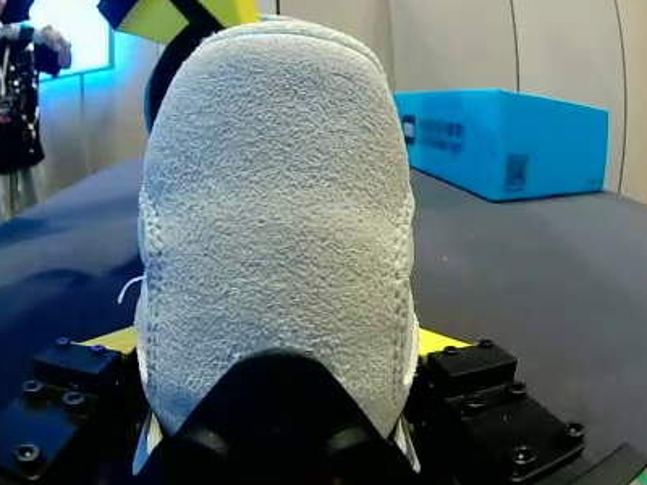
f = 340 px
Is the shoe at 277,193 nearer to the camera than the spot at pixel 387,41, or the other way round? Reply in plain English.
Depth-wise, of the spot at pixel 387,41 and the shoe at 277,193, the nearer is the shoe at 277,193.
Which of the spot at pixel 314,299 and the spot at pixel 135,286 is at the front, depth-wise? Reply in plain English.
Looking at the spot at pixel 314,299 and the spot at pixel 135,286, the camera sits closer to the spot at pixel 314,299.
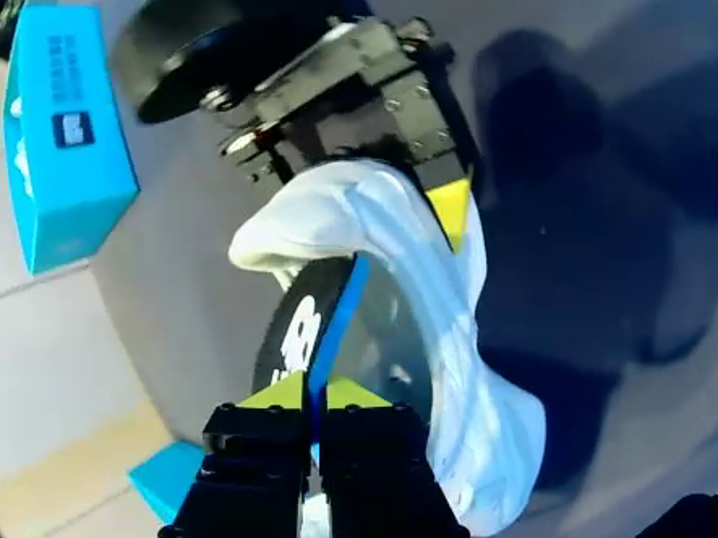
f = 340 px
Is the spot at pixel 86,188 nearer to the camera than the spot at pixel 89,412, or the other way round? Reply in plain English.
Depth-wise, of the spot at pixel 89,412 and the spot at pixel 86,188, the nearer is the spot at pixel 86,188.
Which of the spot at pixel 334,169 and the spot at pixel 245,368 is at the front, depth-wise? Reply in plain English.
Looking at the spot at pixel 334,169 and the spot at pixel 245,368, the camera sits closer to the spot at pixel 334,169.
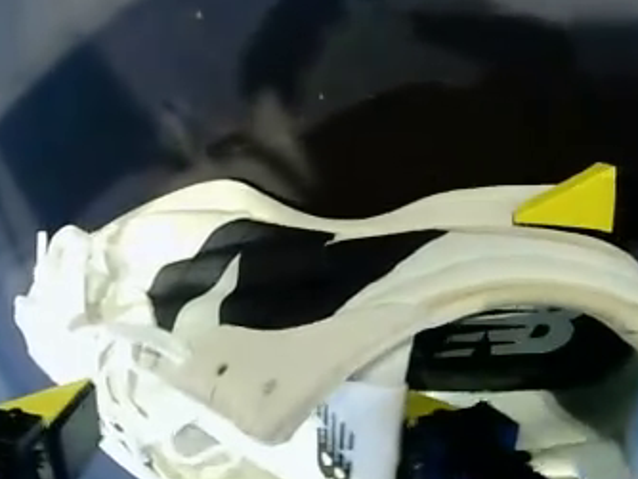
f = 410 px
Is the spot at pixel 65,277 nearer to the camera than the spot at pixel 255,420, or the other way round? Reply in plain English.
Depth-wise, of the spot at pixel 255,420 and the spot at pixel 65,277, the nearer is the spot at pixel 255,420.
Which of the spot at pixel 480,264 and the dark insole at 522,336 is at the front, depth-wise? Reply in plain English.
Looking at the spot at pixel 480,264 and the dark insole at 522,336, the camera sits closer to the spot at pixel 480,264.
